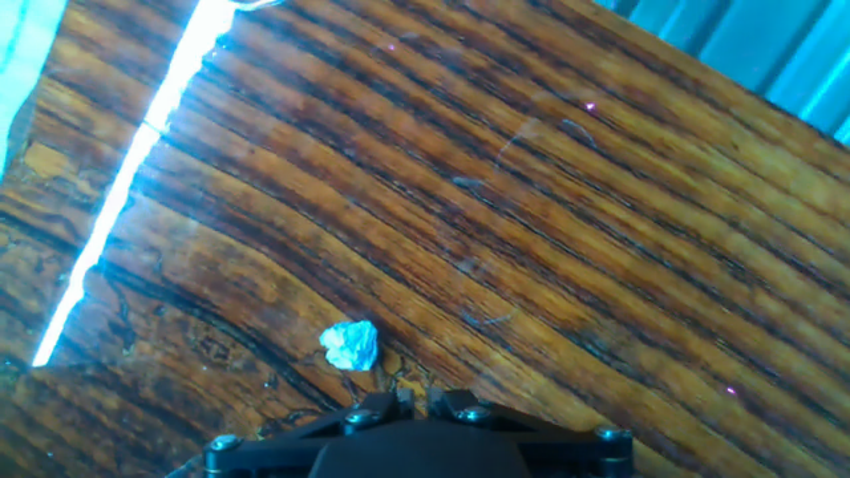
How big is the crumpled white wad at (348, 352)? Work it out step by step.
Physical size ≈ 2.9 cm
Edges: (348, 321), (348, 371)
Size in the image = 371 - 321 = 50 px
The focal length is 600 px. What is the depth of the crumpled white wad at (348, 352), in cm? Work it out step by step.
Distance = focal length * physical size / size in the image = 600 * 2.9 / 50 = 34.8 cm
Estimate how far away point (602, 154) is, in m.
0.302
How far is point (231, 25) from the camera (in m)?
0.323
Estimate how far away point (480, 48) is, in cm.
30.3
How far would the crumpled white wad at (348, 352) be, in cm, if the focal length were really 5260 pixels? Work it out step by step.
Distance = focal length * physical size / size in the image = 5260 * 2.9 / 50 = 305.1 cm
